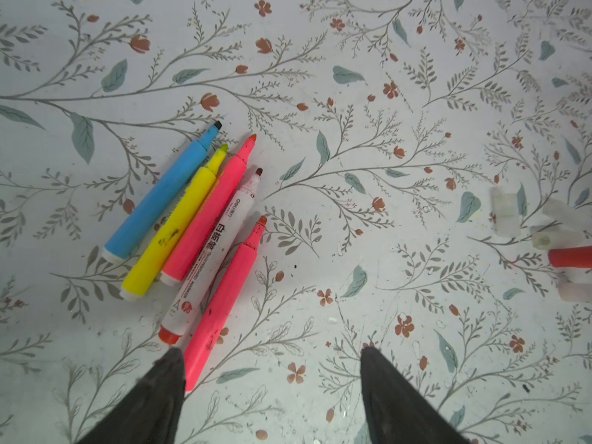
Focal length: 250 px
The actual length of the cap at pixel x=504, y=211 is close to 4.1 cm.
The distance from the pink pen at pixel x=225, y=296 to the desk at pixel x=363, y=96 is 20.7 cm.
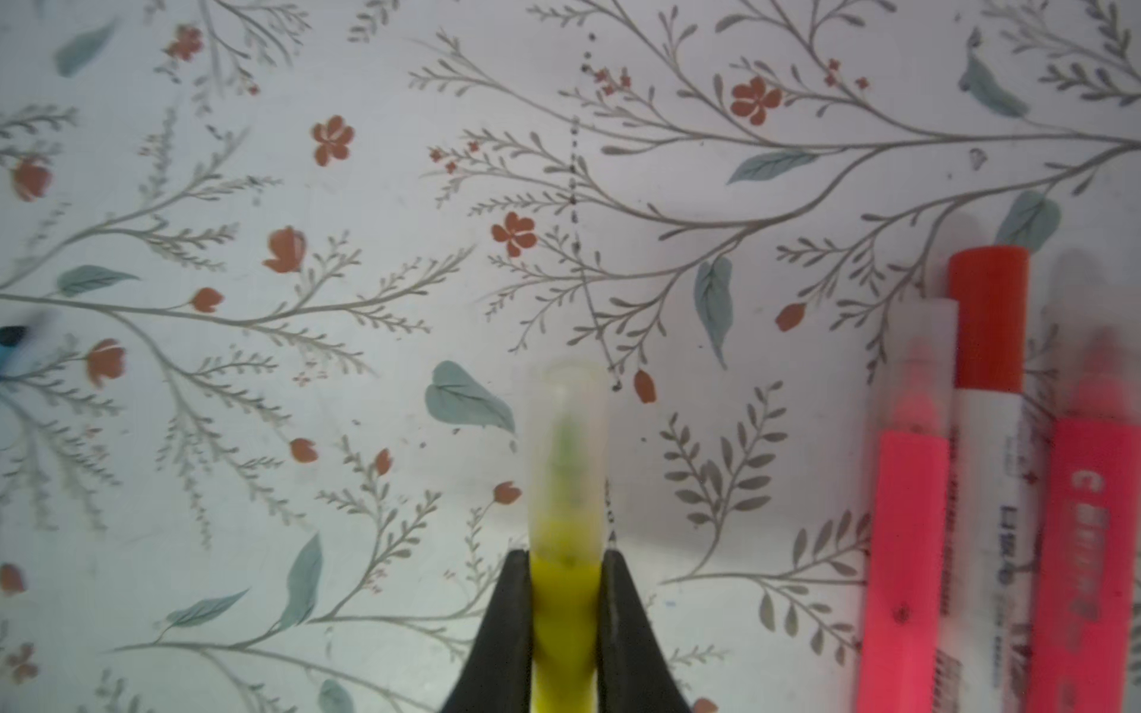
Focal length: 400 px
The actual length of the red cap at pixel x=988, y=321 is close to 3.8 cm.
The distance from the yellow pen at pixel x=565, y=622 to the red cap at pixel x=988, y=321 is 13.2 cm.
